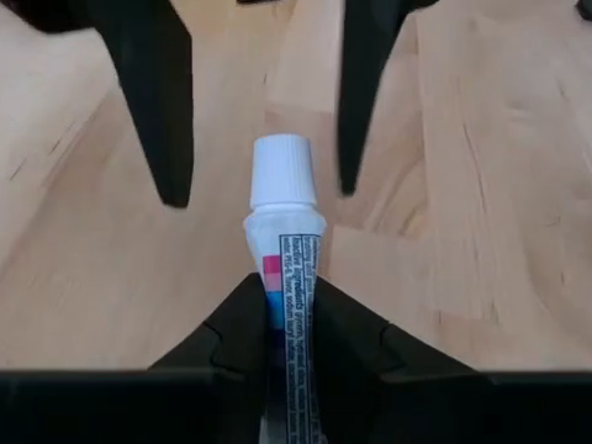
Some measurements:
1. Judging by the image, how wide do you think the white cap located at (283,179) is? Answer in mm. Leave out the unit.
15
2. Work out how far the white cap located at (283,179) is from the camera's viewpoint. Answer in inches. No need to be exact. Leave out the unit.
4
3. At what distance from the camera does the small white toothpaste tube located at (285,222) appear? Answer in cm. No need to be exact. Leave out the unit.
10
